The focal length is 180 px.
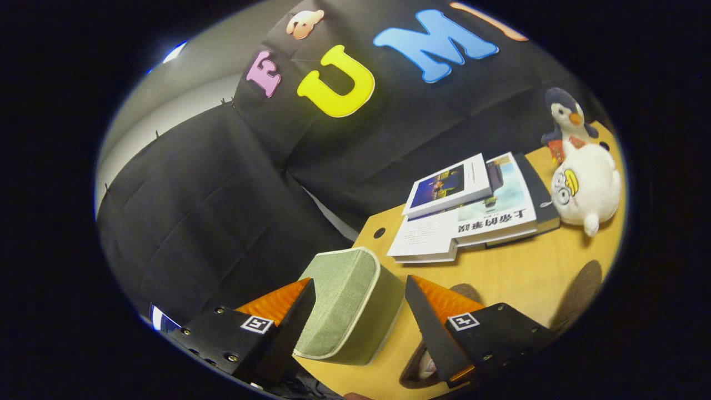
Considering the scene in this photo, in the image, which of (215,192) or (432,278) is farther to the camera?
(215,192)

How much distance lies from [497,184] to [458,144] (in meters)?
0.269

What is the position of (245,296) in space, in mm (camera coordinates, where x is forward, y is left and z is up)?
(665, 576, -508)

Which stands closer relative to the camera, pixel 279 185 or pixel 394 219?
pixel 394 219

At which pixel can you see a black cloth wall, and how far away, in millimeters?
[222,183], 791 millimeters

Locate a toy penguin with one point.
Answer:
(566,119)

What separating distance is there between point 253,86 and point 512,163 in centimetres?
135.0

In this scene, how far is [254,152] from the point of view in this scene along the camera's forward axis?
94.6cm

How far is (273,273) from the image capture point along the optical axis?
808 mm

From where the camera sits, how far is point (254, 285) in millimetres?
723

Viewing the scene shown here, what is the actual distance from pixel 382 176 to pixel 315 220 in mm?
524

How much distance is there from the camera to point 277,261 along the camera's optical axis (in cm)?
84.6

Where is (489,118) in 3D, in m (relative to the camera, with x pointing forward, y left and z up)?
(0.395, -0.401, 0.319)

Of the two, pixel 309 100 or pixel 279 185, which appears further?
pixel 279 185

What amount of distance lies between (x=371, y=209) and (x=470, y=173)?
1.936 feet

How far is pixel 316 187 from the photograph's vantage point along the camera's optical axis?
1.018m

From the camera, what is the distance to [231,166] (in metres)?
0.852

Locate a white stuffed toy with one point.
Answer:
(589, 186)

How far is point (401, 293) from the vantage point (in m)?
0.375

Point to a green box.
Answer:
(347, 303)

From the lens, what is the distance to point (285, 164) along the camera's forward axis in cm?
103.0
